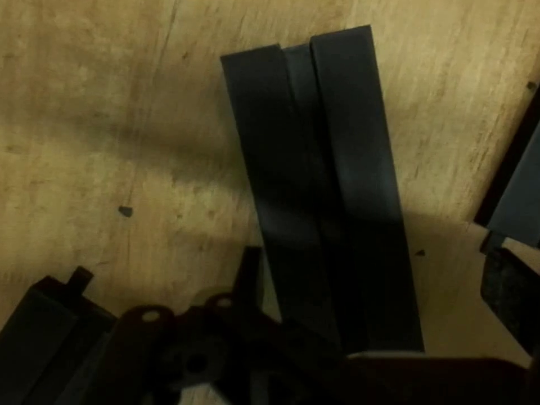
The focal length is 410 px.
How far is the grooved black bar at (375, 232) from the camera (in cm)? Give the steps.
Physical size ≈ 14.6 cm
Opposite edges: (339, 31), (397, 349)
Apparent size = sqrt((397 - 339)^2 + (349 - 31)^2) = 323 px
Depth = focal length * physical size / apparent size = 410 * 14.6 / 323 = 18.5 cm
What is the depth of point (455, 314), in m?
0.210
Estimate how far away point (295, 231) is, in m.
0.182
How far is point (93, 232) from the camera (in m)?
0.196
